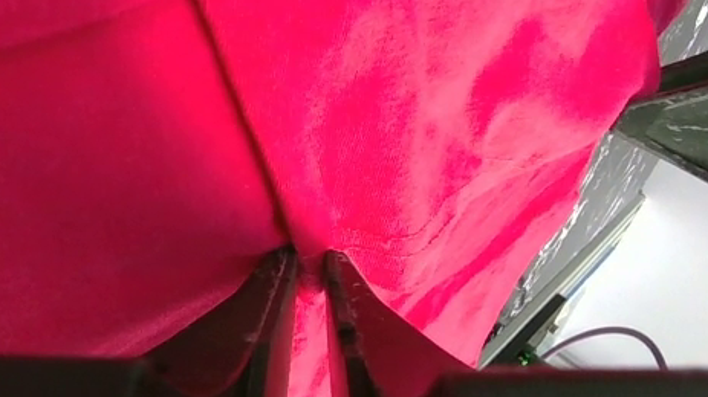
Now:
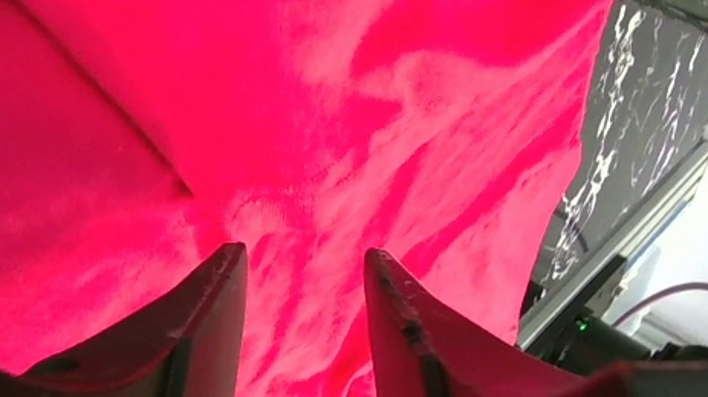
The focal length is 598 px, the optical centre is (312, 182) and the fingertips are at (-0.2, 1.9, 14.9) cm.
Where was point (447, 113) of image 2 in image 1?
[505, 169]
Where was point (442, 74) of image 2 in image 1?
[522, 128]
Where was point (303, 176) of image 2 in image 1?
[405, 231]
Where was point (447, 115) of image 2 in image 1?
[504, 170]
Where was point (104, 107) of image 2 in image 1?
[244, 139]
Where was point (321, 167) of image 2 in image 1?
[422, 222]
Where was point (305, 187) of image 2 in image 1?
[404, 243]
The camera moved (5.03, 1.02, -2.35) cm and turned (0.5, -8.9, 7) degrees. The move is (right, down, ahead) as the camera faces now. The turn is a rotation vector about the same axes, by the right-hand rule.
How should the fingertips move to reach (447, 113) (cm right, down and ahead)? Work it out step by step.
Match in image 1: (505, 169)
Lens distortion: small
With the camera's turn undone = (505, 169) rotated by (-0.5, 8.9, -7) degrees = (611, 143)
Parallax in x = 611 - 447 = 164 px
Pixels from centre = 611 - 312 = 299 px
Depth = (focal length · move right - pixels from centre · move ahead) / parallax = (598 · 5.03 - 299 · (-2.35)) / 164 = (3007.94 - (-702.65)) / 164 = 3710.59 / 164 = 22.6 cm
Right of the camera = (x - centre x) · depth / focal length = (447 - 312) · 22.6 / 598 = 5.1 cm
Down from the camera = (y - centre y) · depth / focal length = (113 - 182) · 22.6 / 598 = -2.6 cm
From the fingertips = (right, down, depth) - fingertips = (5.1, -2.6, 22.6) - (-0.2, 1.9, 14.9) = (5.3, -4.5, 7.7) cm
Would closing now pinch that exact spot? no
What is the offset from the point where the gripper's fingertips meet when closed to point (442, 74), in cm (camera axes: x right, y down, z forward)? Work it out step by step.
Match in image 1: (522, 128)
Lens distortion: small
With the camera's turn undone = (522, 128) rotated by (-0.5, 8.9, -7) degrees = (624, 97)
Parallax in x = 624 - 442 = 182 px
Pixels from centre = 624 - 312 = 312 px
Depth = (focal length · move right - pixels from centre · move ahead) / parallax = (598 · 5.03 - 312 · (-2.35)) / 182 = (3007.94 - (-733.2)) / 182 = 3741.14 / 182 = 20.6 cm
Right of the camera = (x - centre x) · depth / focal length = (442 - 312) · 20.6 / 598 = 4.5 cm
Down from the camera = (y - centre y) · depth / focal length = (74 - 182) · 20.6 / 598 = -3.7 cm
From the fingertips = (right, down, depth) - fingertips = (4.5, -3.7, 20.6) - (-0.2, 1.9, 14.9) = (4.7, -5.6, 5.7) cm
Would closing now pinch that exact spot? no
